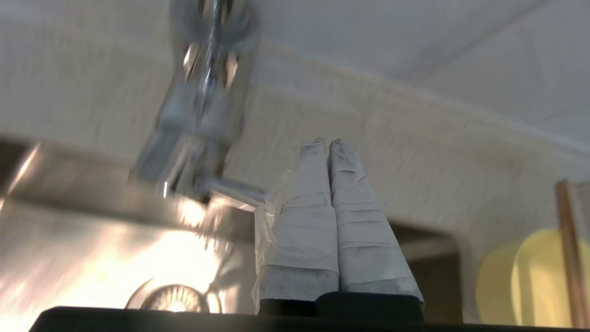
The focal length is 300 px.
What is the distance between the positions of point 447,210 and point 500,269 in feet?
0.222

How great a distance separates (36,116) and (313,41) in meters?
0.210

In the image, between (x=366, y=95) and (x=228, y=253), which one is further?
(x=228, y=253)

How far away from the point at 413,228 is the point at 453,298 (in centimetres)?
8.1

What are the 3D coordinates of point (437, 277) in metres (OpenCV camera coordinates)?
(0.150, 0.118, 0.314)

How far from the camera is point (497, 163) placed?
337 mm

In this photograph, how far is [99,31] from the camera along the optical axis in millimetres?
230

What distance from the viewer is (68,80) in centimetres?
22.2

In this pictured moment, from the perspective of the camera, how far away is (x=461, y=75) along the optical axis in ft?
0.808

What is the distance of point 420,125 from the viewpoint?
30.3 cm

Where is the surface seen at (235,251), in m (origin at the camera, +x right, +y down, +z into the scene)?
(-0.087, 0.122, 0.427)

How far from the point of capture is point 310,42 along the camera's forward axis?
0.763 ft

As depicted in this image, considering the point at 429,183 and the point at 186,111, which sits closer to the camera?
the point at 186,111

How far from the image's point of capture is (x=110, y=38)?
9.18 inches

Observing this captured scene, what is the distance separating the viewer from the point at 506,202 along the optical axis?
328 mm

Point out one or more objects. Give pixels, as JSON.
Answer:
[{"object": "thin lever", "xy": [234, 188]}]

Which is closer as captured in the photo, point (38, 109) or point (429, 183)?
point (38, 109)

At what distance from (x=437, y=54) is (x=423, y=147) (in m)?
0.110
